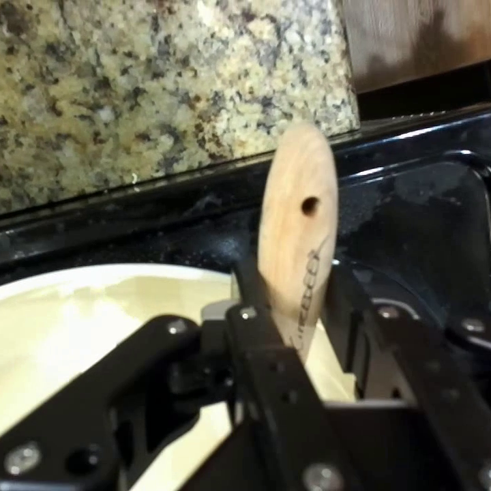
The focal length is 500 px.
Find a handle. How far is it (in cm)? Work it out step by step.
Pixel: (301, 191)
Edge pixels: (259, 236), (334, 245)
Size in pixels = √((334 - 259)² + (245 - 236)²) = 76 px
Real size ≈ 2.2 cm
Distance from the camera = focal length × real size / size in pixels = 500 × 2.2 / 76 = 14.5 cm
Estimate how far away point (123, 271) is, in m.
0.175
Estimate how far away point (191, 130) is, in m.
0.286
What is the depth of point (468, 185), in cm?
25.6
